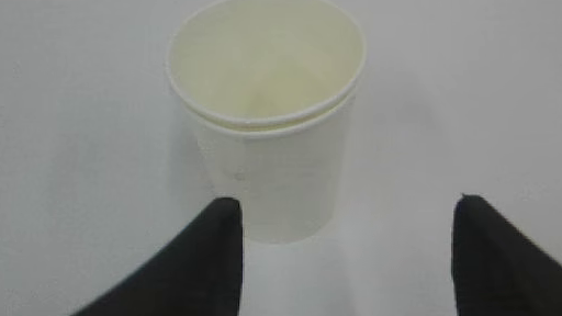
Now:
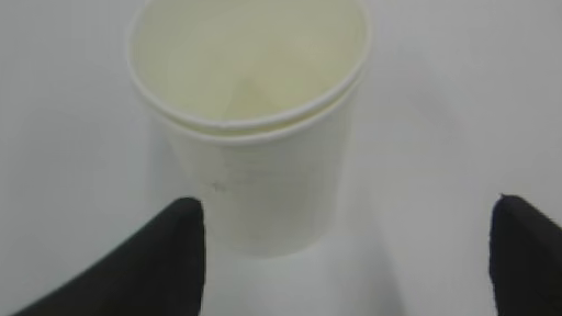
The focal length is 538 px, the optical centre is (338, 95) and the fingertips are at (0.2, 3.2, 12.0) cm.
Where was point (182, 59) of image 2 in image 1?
[207, 69]
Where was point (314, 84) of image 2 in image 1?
[317, 93]
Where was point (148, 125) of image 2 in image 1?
[170, 122]
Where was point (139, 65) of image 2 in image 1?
[176, 72]
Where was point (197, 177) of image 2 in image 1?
[220, 167]
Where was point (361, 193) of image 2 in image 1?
[358, 189]
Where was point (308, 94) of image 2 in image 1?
[312, 103]
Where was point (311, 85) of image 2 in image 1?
[314, 94]
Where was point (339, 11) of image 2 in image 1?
[339, 31]
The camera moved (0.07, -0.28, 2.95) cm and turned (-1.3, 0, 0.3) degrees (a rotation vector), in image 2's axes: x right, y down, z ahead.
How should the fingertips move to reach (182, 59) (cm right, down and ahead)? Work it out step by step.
Same point in image 1: (207, 69)
Lens distortion: small
Corrected for the turn = (207, 69) rotated by (1.3, 0, -0.3) degrees = (207, 57)
Disparity in x = 207 − 182 = 25 px
Pixels from centre = 207 − 338 = -131 px
Depth = (focal length × move right − pixels from centre × move ahead) / disparity = (538 × 0.07 − (-131) × 2.95) / 25 = (37.66 − (-386.45)) / 25 = 424.11 / 25 = 17.0 cm
Right of the camera = (x − centre x) × depth / focal length = (182 − 338) × 17.0 / 538 = -4.9 cm
Down from the camera = (y − centre y) × depth / focal length = (59 − 95) × 17.0 / 538 = -1.1 cm
From the fingertips = (right, down, depth) − fingertips = (-4.9, -1.1, 17.0) − (0.2, 3.2, 12.0) = (-5.1, -4.3, 5.0) cm
Would closing now pinch that exact spot? no
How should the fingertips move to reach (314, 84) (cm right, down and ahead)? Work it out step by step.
Same point in image 1: (317, 93)
Lens distortion: small
Corrected for the turn = (317, 93) rotated by (1.3, 0, -0.3) degrees = (317, 81)
Disparity in x = 317 − 314 = 3 px, too small to triangulate
Estimated depth ≈ 20.2 cm
Right of the camera = (x − centre x) × depth / focal length = (314 − 338) × 20.2 / 538 = -0.9 cm
Down from the camera = (y − centre y) × depth / focal length = (84 − 95) × 20.2 / 538 = -0.4 cm
From the fingertips = (right, down, depth) − fingertips = (-0.9, -0.4, 20.2) − (0.2, 3.2, 12.0) = (-1.1, -3.6, 8.2) cm
Would closing now pinch that exact spot? no
